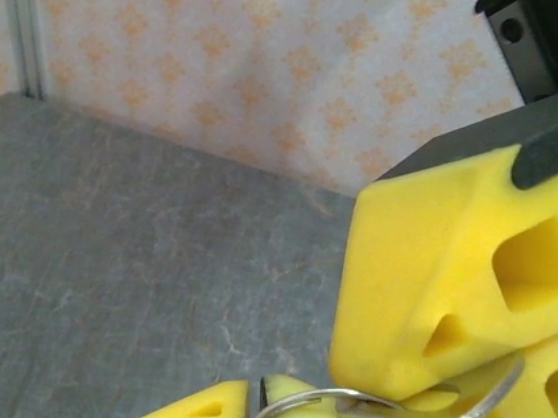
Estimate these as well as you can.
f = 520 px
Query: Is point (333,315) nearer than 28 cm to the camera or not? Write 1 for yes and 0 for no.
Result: 0
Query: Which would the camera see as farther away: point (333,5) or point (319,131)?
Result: Point (319,131) is the more distant one.
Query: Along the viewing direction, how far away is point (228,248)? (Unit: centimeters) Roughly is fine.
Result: That's 66 cm.
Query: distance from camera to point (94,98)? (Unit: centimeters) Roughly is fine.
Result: It's roughly 91 cm from the lens.
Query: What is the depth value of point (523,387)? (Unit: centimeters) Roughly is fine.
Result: Roughly 7 cm from the viewpoint.
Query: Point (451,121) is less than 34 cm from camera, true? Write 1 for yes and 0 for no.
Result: 0
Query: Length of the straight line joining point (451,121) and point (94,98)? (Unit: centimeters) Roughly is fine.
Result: I get 60 cm.
